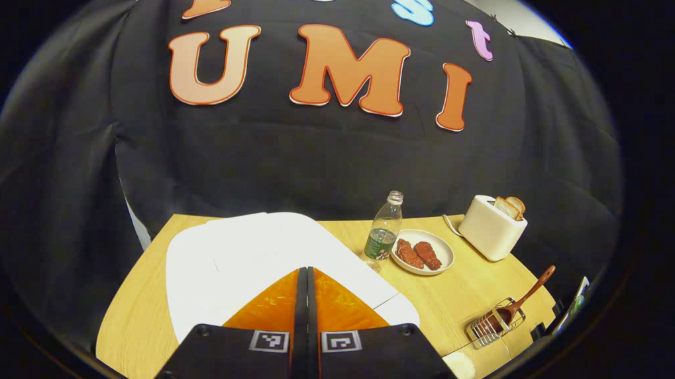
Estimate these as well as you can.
* **camera-to-point (322, 337) distance:** 66 millimeters
* **depth at point (224, 168):** 617 millimeters
* **point (276, 340) distance to camera:** 59 millimeters
* **range to point (409, 282):** 440 millimeters
* **depth of point (200, 141):** 559 millimeters
* **depth at point (181, 55):** 403 millimeters
